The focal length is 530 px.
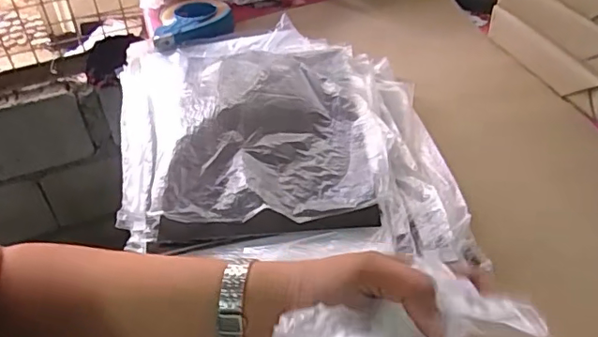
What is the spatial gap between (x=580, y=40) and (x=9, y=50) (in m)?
1.133

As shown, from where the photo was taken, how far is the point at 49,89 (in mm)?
1221

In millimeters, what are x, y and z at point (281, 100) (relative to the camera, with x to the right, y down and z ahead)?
(-25, -92, 712)

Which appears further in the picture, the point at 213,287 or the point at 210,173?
the point at 210,173

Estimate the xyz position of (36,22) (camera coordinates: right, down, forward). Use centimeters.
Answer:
(-59.0, -32.6, 114.8)

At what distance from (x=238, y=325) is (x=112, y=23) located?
3.464 feet

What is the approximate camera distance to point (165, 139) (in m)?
0.686

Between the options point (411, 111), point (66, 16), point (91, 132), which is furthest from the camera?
point (91, 132)

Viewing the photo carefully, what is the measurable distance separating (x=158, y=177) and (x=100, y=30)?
0.743m

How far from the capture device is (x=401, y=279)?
0.279 m

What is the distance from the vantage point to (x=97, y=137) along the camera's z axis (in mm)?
1311

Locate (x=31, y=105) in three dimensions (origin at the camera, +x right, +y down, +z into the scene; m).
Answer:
(-0.620, -0.146, 1.189)

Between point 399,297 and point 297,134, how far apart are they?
1.406ft

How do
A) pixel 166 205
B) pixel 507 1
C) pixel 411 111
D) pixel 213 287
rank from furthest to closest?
pixel 507 1, pixel 411 111, pixel 166 205, pixel 213 287

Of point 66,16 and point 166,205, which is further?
point 66,16

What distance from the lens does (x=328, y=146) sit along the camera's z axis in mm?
680

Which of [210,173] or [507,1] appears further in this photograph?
[507,1]

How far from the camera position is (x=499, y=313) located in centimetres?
27.2

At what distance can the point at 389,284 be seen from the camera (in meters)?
0.281

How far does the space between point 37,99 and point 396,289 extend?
1153mm

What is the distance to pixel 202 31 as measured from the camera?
88.6 centimetres

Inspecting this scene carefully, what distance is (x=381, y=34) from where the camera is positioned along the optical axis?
969mm

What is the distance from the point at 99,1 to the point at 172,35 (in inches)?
15.97
